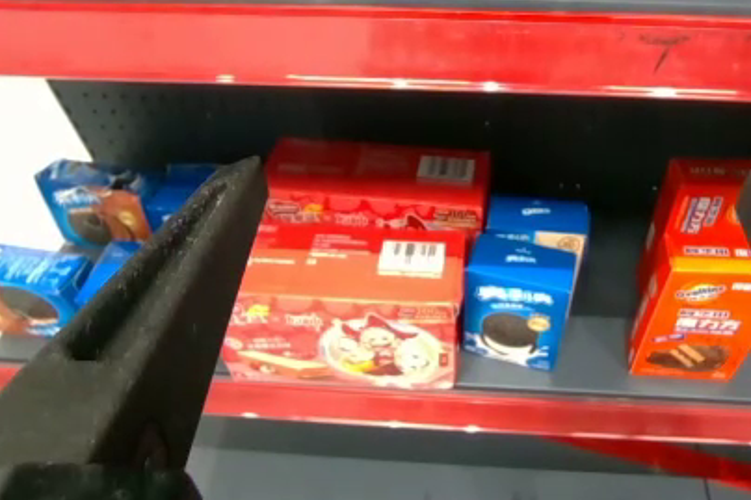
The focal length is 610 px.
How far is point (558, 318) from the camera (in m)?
0.58
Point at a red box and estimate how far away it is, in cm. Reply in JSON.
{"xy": [354, 279], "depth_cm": 53.0}
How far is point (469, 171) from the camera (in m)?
0.62
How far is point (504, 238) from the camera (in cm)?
58.7
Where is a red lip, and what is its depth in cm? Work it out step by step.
Position in the image: (473, 45)
Edge pixels: (452, 90), (454, 12)
Size in the image = √((454 - 452)² + (90 - 12)²) = 78 px
Physical size ≈ 3.9 cm
Depth = focal length × physical size / size in the image = 610 × 3.9 / 78 = 30.5 cm
